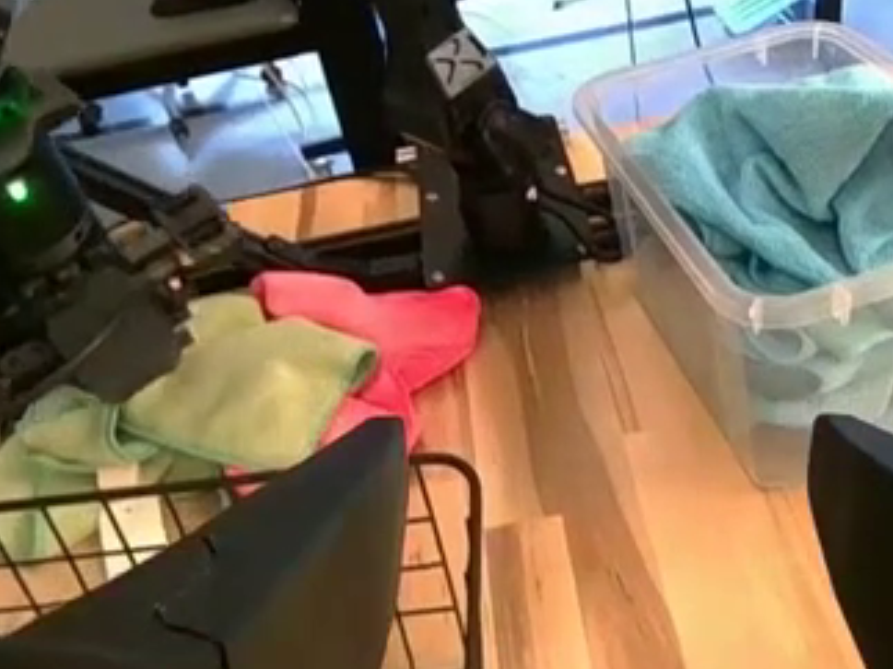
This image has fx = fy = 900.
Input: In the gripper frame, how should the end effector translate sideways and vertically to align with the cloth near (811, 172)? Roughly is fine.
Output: right: 12 centimeters and down: 4 centimeters
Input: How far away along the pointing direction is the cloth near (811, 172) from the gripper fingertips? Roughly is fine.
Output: 34 centimeters
